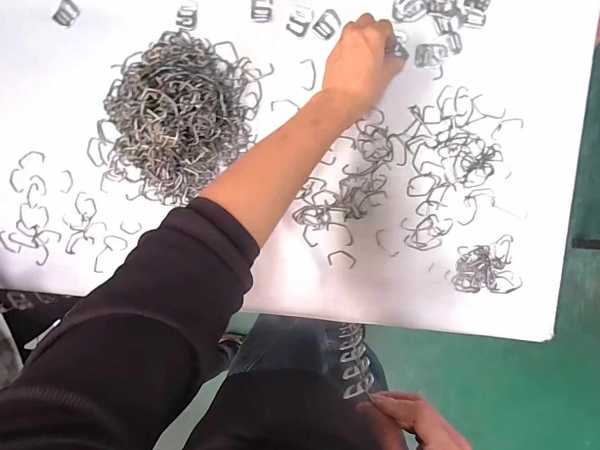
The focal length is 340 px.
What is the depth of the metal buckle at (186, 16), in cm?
43.8
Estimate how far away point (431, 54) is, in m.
0.41
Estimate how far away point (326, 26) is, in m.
0.42
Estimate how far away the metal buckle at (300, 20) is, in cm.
42.3
